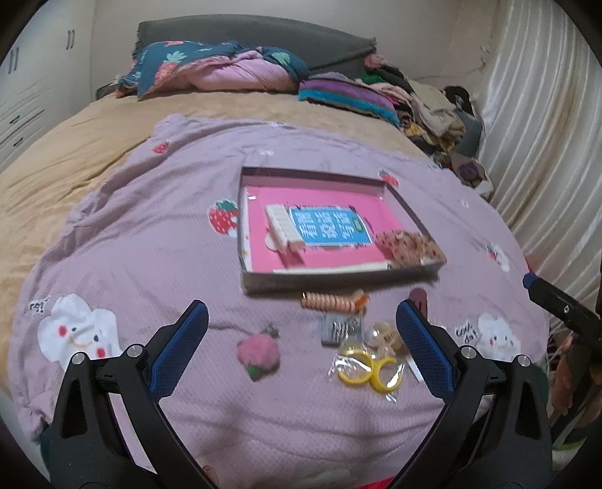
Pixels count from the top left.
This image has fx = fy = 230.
(1) How much distance separates the camera from the point at (291,70)?
Solution: Roughly 106.9 centimeters
(2) Figure out the depth difference between the point at (282,172) and the closer point at (301,281)
Solution: Roughly 15.2 centimeters
(3) Depth estimate for the point at (124,258), please.
Solution: Roughly 24.2 centimeters
(4) 90 centimeters — is the point at (291,190) closer than that to the camera? Reply YES or NO.
Solution: YES
(5) Guess how far the point at (373,187) is from the lens.
Solution: Roughly 46.8 centimeters
